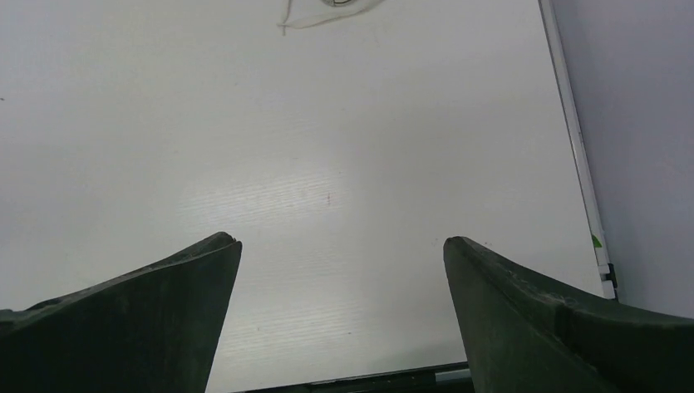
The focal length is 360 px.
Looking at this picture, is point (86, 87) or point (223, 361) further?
point (86, 87)

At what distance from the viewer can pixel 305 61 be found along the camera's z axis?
458mm

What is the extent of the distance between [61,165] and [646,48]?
74.5 cm

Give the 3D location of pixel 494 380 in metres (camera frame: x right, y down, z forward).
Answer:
(0.042, 0.052, 0.100)

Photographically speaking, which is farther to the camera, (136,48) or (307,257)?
(136,48)

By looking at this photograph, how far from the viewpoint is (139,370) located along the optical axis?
79mm

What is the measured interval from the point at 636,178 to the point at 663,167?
0.102ft

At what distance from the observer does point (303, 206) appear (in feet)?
1.45

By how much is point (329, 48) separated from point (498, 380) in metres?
0.44

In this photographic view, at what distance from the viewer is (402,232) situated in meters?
0.43

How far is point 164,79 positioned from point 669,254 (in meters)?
0.65

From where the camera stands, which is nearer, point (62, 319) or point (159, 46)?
point (62, 319)

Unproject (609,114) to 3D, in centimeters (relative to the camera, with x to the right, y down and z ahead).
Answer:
(31.5, -9.9, 42.5)

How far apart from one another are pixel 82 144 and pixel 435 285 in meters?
0.49

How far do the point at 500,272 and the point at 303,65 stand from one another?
0.42 metres

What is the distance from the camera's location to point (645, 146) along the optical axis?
0.41 m

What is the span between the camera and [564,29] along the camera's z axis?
0.44 metres

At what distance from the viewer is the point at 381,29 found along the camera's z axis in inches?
17.93

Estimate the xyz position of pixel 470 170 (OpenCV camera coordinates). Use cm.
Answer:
(14.9, -3.1, 43.5)

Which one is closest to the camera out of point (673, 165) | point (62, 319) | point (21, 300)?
point (62, 319)

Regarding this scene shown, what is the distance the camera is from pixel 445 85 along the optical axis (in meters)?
0.45

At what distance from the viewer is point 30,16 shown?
0.48m

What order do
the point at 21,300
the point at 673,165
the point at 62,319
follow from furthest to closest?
the point at 21,300 → the point at 673,165 → the point at 62,319
